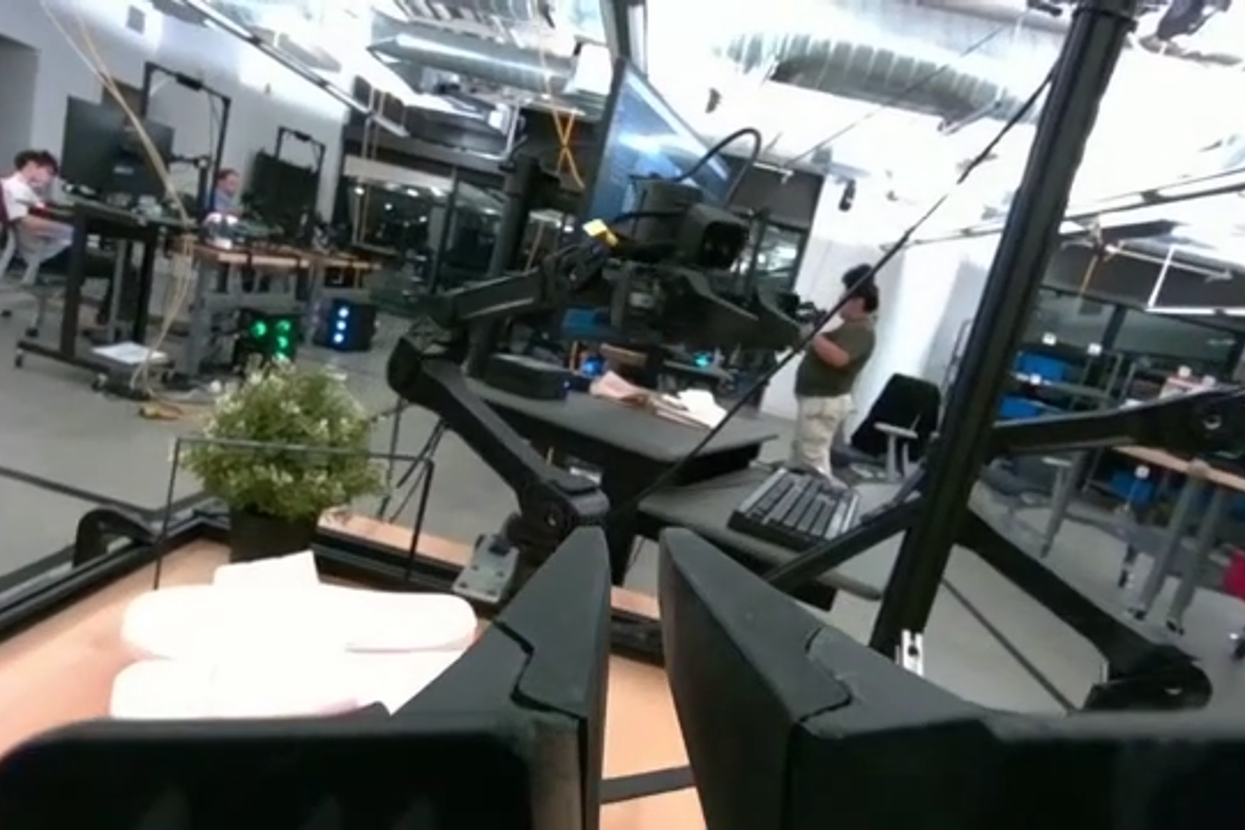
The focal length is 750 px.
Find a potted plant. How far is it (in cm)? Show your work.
Pixel: (282, 485)
Opposite edges: (224, 499), (356, 403)
Apparent span = sqrt((356 - 224)^2 + (499 - 403)^2) = 163 px
True span ≈ 14.9 cm
Depth = focal length * true span / apparent span = 750 * 14.9 / 163 = 68.6 cm
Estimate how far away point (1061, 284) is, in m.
5.008
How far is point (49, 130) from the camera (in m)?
5.409
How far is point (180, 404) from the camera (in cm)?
399.0
